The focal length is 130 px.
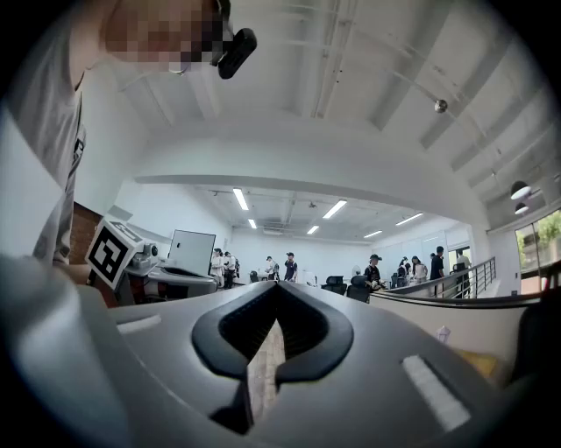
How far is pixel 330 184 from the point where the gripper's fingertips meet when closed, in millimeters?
1500

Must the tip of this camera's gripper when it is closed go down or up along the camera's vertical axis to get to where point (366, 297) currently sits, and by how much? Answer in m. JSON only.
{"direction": "down", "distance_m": 1.005}

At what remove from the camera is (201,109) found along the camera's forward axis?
1.477m

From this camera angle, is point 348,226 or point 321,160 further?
point 348,226

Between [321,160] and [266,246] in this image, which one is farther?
[266,246]

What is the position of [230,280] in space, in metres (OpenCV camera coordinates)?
(-2.072, 2.532, 5.066)

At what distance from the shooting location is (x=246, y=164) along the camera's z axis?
145.1 centimetres

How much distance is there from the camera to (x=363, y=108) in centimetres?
164.2

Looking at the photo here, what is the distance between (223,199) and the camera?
179.65 inches

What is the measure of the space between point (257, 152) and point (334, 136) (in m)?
1.178

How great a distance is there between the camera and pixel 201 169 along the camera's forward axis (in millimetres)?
1418

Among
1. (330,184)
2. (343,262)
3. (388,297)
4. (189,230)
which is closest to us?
(388,297)

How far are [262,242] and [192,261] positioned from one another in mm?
3411

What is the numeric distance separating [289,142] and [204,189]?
10.416ft

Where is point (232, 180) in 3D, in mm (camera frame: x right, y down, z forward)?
(-556, -468, 1486)

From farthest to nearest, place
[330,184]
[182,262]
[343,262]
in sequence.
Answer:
[343,262] > [182,262] > [330,184]

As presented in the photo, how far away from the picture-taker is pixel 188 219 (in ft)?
11.215

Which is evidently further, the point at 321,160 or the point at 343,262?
the point at 343,262

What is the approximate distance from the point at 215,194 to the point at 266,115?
8.718ft

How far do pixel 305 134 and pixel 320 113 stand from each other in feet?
1.866

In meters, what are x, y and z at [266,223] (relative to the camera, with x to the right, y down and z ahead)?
(-0.562, 0.153, 5.793)

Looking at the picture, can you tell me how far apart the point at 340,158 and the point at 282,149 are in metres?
0.762

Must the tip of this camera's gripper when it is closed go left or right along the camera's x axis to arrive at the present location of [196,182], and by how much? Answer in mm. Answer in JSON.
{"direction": "left", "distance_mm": 1087}

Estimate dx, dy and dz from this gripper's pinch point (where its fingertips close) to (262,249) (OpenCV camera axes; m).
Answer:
(-0.733, 1.235, 5.498)

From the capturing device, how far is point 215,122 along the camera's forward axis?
5.569ft

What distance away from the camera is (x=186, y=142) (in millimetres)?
1569

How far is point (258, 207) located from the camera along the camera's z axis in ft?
17.025
